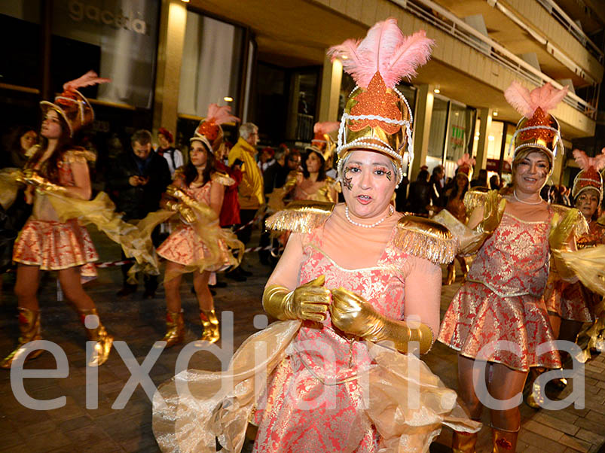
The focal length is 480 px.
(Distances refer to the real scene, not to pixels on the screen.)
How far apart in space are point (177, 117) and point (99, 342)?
6.89 meters

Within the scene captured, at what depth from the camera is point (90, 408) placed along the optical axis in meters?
3.60

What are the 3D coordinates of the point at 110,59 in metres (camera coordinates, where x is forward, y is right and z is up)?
(9.21, -3.67, 3.20)

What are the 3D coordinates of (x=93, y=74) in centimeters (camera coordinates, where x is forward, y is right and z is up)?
(459, -199, 144)

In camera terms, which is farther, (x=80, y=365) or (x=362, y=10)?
(x=362, y=10)

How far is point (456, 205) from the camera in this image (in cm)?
961

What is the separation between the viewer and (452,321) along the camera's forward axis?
3265 millimetres

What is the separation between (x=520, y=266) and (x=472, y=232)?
0.43 meters

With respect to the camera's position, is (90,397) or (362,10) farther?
(362,10)

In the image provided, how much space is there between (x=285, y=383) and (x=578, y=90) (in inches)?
1262

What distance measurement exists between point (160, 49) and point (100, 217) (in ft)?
21.9

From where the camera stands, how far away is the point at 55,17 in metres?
8.28

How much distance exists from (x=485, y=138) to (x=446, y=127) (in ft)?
9.77

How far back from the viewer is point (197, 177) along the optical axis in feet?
16.1

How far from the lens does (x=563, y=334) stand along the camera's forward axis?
189 inches

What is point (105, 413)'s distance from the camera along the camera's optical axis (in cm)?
355

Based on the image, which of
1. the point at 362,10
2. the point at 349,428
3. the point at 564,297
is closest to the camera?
the point at 349,428

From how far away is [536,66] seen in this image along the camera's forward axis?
19.9 metres

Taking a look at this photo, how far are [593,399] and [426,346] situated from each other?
13.0 ft

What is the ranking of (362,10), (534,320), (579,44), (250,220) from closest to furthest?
1. (534,320)
2. (250,220)
3. (362,10)
4. (579,44)

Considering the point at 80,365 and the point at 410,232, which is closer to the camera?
the point at 410,232

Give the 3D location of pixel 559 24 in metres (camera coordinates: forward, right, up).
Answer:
(20.43, 11.17, 8.79)

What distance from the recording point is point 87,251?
4314 mm
